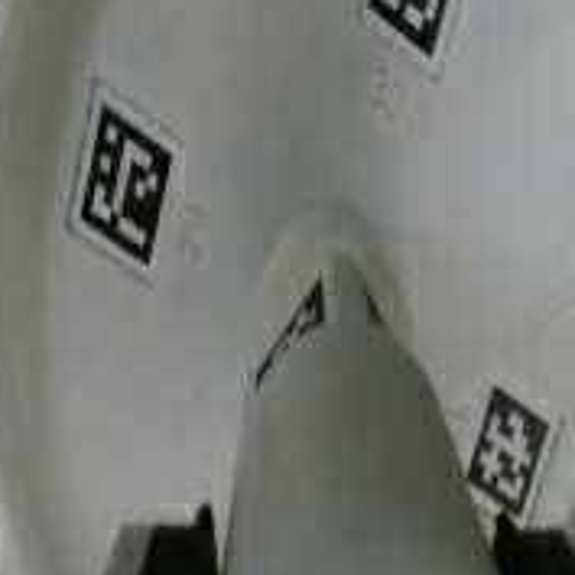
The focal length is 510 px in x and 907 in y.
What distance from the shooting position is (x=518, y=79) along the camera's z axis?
0.149 m

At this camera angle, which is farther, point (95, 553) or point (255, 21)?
point (95, 553)

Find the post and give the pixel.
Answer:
[358,469]

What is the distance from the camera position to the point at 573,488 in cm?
16.6

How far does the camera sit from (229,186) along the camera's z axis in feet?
0.505

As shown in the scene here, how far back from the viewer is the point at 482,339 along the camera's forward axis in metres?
0.160

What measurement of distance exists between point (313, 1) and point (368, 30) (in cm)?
1.7

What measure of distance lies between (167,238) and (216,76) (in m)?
0.031

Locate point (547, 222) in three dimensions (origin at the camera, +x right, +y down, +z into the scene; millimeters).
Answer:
(80, -11, 154)

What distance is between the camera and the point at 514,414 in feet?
0.535

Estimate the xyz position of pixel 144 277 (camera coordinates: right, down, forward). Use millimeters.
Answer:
(-43, -2, 158)

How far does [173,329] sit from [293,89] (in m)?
0.055

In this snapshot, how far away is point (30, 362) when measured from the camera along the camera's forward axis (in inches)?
6.33

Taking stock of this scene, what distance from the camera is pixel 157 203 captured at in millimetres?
155

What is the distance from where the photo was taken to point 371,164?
0.153 meters

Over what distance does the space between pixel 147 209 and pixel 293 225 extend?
0.142 ft

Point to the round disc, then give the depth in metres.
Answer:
(147,355), 0.161 metres
